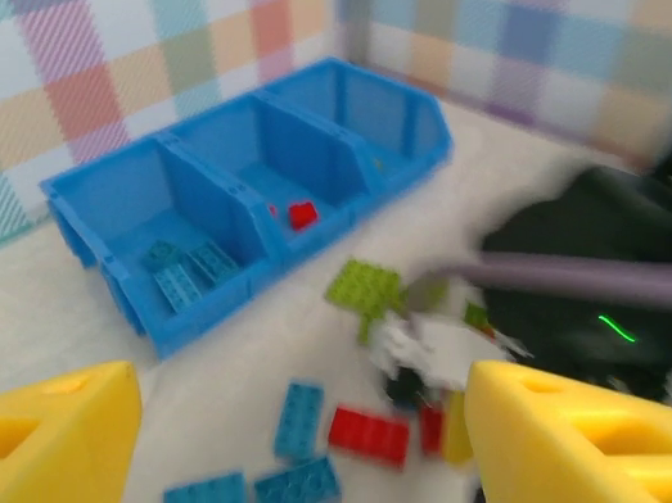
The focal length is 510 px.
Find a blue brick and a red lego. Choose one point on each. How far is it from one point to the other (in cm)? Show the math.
Blue brick: pixel (298, 425), depth ≈ 42.4 cm
Red lego: pixel (375, 438), depth ≈ 41.2 cm
Offset across the image ≈ 6.3 cm
Depth offset = 42.4 − 41.2 = 1.2 cm
Total distance = √(offset across the image² + depth offset²) = √(6.3² + 1.2²) = 6.4 cm
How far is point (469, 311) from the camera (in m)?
0.501
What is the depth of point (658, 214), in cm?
15.3
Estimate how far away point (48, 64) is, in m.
0.634
